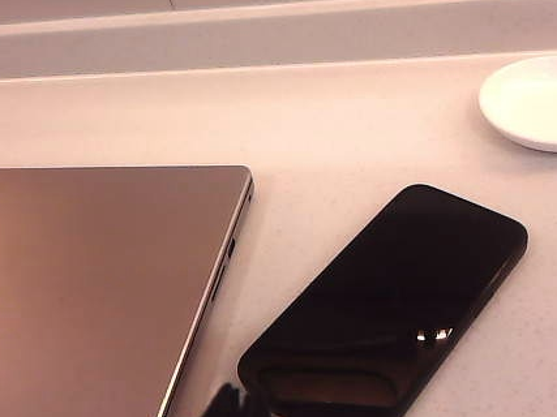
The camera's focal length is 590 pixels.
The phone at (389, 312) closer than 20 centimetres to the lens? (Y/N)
N
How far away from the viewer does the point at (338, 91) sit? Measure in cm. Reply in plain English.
I'd estimate 48.4 centimetres.
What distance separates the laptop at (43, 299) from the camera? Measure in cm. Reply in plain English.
34.7 centimetres.
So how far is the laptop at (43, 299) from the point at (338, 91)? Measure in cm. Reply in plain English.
They're about 27.2 centimetres apart.
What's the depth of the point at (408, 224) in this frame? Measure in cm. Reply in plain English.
Approximately 34.8 centimetres.
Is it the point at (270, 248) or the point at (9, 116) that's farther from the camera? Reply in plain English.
Probably the point at (9, 116).
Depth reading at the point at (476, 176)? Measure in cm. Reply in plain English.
38.1 centimetres, roughly.
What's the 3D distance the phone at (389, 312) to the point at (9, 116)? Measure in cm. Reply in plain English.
Somewhere around 41.9 centimetres.
